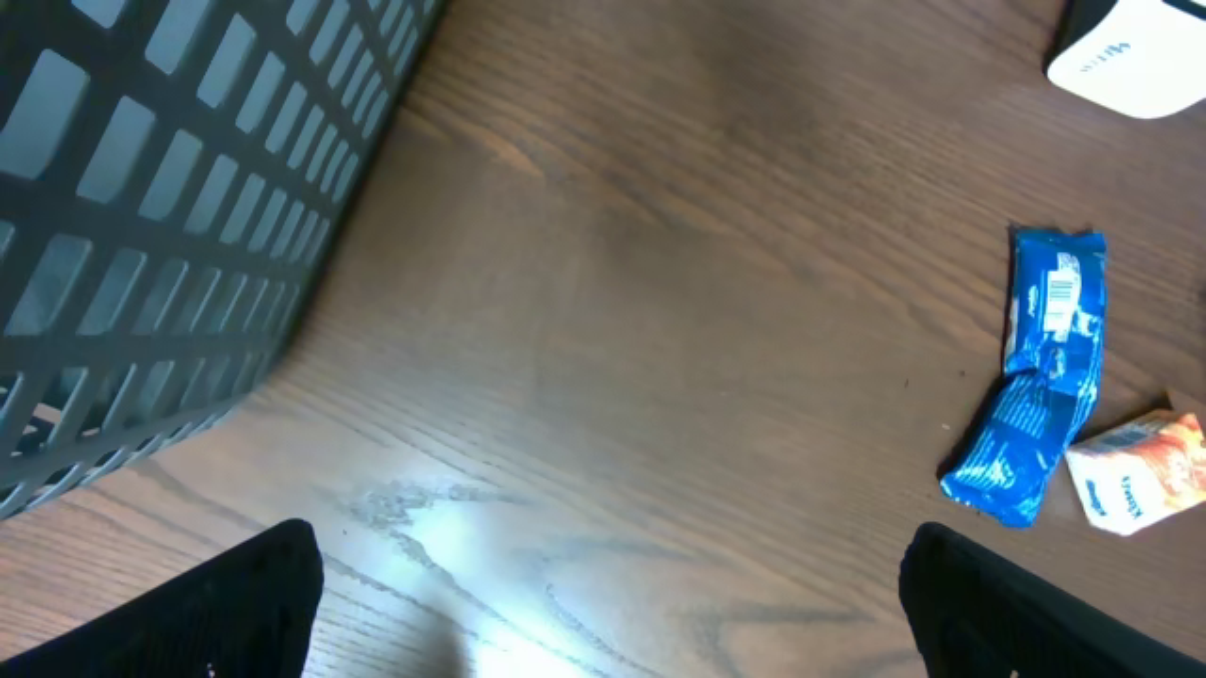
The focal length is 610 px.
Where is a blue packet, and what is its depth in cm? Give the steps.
Position in the image: (1044, 402)
Edges: (996, 517), (1079, 235)
Apparent span = sqrt((1079 - 996)**2 + (517 - 235)**2) = 294 px
Physical span ~ 18.8 cm
Distance from the camera = focal length * physical span / apparent span = 610 * 18.8 / 294 = 39.0 cm
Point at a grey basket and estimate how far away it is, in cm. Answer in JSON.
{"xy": [195, 110], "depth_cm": 17.6}
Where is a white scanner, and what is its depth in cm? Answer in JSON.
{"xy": [1127, 63], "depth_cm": 36.0}
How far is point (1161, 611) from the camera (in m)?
0.399
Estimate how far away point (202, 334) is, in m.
0.242
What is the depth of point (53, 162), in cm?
13.7
